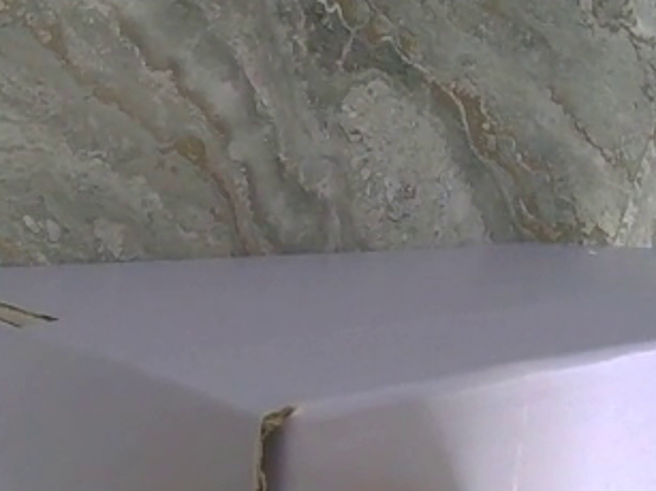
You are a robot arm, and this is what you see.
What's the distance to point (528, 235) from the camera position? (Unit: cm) 33.5 centimetres, roughly.
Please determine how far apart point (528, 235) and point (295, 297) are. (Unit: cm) Estimated: 21.0 centimetres.
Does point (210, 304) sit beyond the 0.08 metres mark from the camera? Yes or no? yes
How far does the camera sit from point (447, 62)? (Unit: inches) I'd say 11.7 inches.
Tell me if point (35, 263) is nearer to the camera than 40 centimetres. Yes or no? yes
